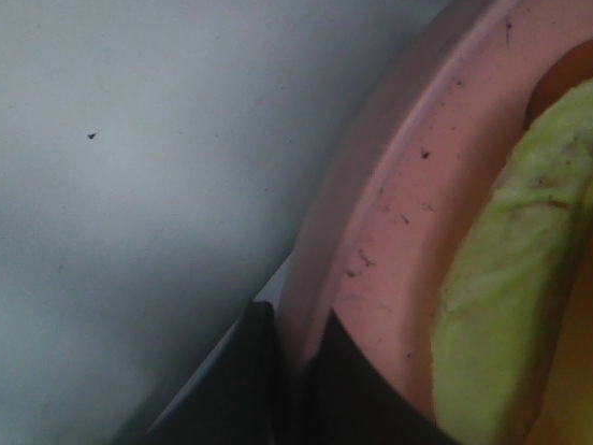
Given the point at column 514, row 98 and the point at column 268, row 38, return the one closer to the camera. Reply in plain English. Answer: It's the point at column 514, row 98.
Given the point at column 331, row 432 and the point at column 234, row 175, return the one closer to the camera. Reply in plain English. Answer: It's the point at column 331, row 432.
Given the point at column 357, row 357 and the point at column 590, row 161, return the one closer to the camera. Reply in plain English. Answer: It's the point at column 357, row 357.
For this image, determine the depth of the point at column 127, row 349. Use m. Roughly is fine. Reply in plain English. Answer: Depth: 0.23 metres.
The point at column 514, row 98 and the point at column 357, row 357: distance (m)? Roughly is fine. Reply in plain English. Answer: Approximately 0.07 metres.
